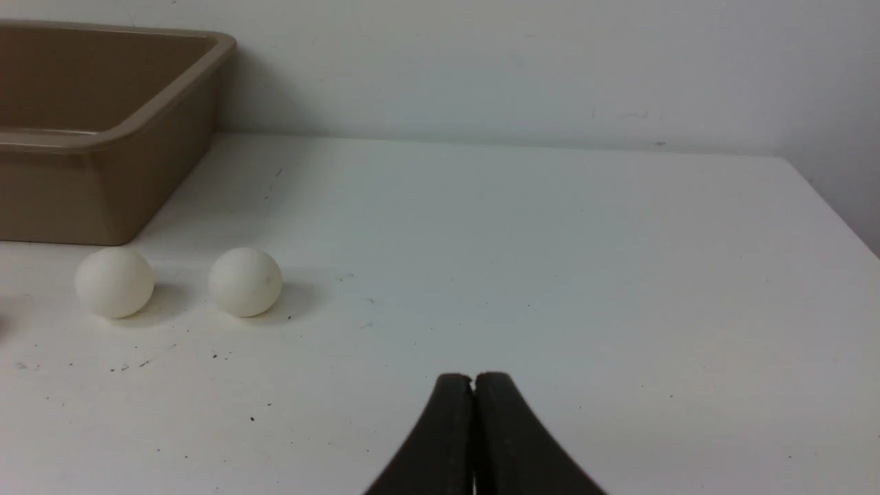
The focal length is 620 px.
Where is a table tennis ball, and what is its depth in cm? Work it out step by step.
Pixel: (245, 279)
Opposite edges: (245, 247), (245, 316)
Size in pixels = 316 - 247 = 69 px
Actual size ~ 4.0 cm
Distance from the camera = focal length * actual size / size in pixels = 620 * 4.0 / 69 = 35.9 cm
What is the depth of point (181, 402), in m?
0.314
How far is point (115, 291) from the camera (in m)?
0.344
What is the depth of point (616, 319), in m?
0.379
